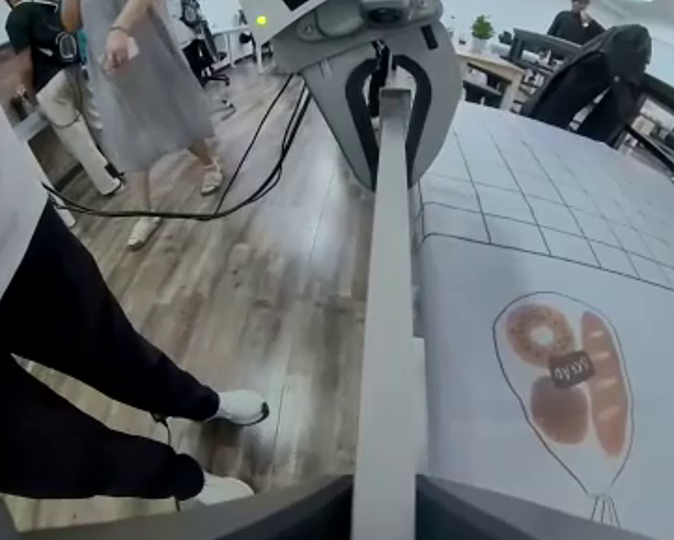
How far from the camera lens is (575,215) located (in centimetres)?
29.9

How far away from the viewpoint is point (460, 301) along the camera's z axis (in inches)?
8.13

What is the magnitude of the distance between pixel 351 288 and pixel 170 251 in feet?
3.20

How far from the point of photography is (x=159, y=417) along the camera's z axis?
0.85 meters

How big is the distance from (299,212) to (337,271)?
1.605 ft

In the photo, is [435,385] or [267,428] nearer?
[435,385]

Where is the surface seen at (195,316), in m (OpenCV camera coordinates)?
(-0.597, 0.173, 1.144)

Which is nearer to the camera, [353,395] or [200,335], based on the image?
[353,395]

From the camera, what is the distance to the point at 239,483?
684 millimetres

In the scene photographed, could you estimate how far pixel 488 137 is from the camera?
1.475 ft

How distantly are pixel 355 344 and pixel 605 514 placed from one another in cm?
95.1

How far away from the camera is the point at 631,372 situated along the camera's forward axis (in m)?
0.15

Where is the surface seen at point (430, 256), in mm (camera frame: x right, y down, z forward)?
(82, -14, 245)

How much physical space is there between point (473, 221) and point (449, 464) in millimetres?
237

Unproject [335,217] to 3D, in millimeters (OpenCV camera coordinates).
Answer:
(-12, -278, 1540)

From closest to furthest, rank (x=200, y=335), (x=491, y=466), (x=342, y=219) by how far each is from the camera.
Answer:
(x=491, y=466) < (x=200, y=335) < (x=342, y=219)

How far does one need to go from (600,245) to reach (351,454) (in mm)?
831

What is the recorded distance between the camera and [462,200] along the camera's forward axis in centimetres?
30.4

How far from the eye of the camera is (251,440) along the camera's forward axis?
79.6cm

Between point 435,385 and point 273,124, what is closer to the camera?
point 435,385

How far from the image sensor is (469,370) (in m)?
0.17

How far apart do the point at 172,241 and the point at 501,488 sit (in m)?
1.71

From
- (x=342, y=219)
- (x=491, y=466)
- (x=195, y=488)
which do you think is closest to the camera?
(x=491, y=466)
